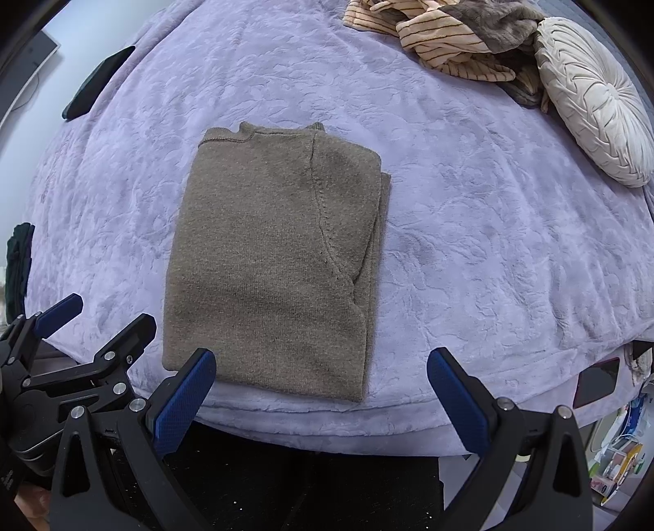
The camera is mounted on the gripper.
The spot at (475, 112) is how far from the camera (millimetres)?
about 229 millimetres
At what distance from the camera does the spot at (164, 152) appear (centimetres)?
about 25.4 centimetres
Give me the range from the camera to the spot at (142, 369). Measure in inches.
about 8.0 inches
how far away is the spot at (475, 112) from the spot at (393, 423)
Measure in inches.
about 15.1 inches
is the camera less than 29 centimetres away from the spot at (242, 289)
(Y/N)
Y
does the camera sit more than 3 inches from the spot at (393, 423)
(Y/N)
Y
